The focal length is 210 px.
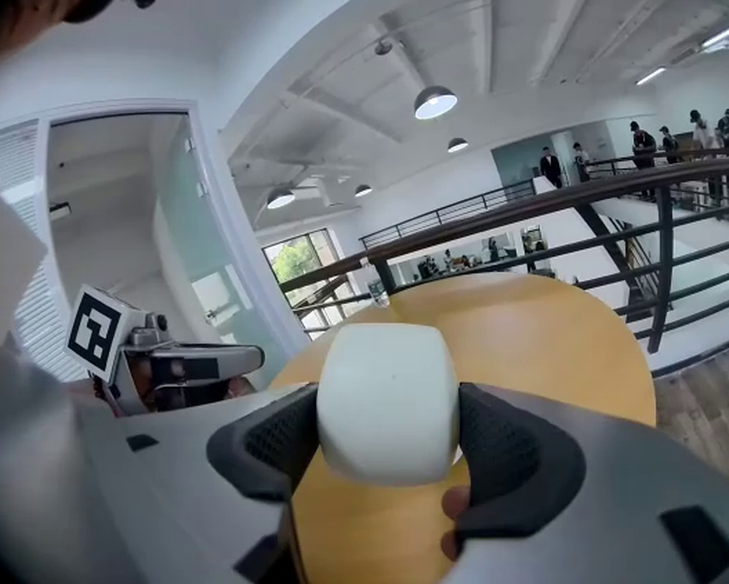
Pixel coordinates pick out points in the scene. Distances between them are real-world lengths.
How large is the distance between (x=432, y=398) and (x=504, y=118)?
22.256 ft

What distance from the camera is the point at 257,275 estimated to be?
1.238 meters

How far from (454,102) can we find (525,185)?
4.228 metres

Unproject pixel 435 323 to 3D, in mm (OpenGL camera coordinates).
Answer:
(208, -96, -587)

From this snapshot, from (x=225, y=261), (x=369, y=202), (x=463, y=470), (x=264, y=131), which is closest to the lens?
(x=463, y=470)

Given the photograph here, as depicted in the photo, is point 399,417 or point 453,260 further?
point 453,260

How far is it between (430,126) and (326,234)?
4576 mm

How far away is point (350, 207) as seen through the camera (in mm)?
6624

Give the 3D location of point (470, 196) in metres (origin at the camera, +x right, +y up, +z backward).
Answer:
(3.013, 2.771, -5.179)

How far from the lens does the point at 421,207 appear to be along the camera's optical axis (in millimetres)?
6051

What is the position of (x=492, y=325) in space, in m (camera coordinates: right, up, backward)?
(0.317, -0.087, -0.460)

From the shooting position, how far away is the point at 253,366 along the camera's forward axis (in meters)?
0.204

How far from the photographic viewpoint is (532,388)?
10.48 inches

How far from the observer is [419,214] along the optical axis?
20.259 ft

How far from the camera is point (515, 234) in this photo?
4.314 meters

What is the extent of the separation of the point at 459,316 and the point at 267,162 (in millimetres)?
4711

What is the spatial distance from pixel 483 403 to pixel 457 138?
235.13 inches

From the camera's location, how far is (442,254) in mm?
5800

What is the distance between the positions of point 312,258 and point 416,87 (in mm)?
5172

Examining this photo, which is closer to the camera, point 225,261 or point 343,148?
point 225,261

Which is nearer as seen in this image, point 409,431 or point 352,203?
point 409,431

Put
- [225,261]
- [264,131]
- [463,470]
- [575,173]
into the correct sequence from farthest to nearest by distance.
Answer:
1. [575,173]
2. [264,131]
3. [225,261]
4. [463,470]

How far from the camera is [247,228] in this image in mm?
1217
